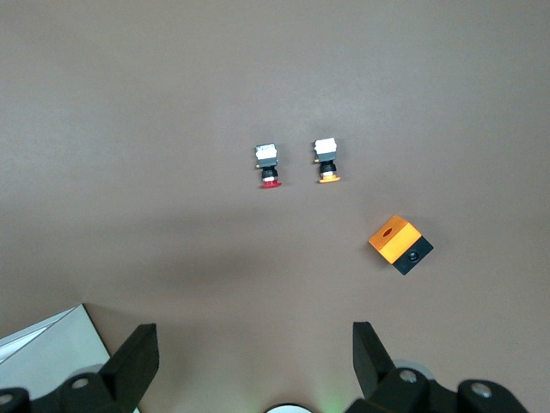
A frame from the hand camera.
Checking: how far is point 494,116 from my camera right now?
Answer: 59.8 cm.
Tell me how far into the scene point 407,289 sits, measured from the camera.
Answer: It's 65.5 cm away.
Tell me the distance from the camera to point 326,273.
Answer: It's about 65.3 cm away.
